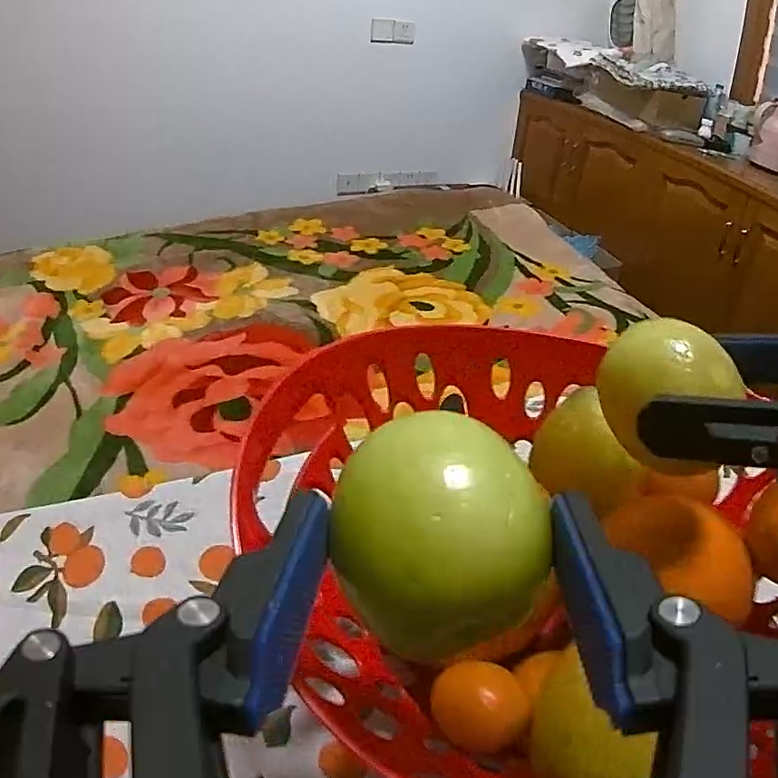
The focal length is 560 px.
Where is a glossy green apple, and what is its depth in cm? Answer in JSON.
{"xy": [439, 517], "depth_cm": 10.0}
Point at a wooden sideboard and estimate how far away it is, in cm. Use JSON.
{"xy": [716, 242], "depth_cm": 144.8}
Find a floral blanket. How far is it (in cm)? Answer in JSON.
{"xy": [121, 365], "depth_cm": 78.8}
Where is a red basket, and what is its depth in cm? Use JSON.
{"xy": [364, 693], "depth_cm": 15.6}
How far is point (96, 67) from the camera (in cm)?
137.2
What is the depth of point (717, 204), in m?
1.418
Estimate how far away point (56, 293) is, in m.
0.903
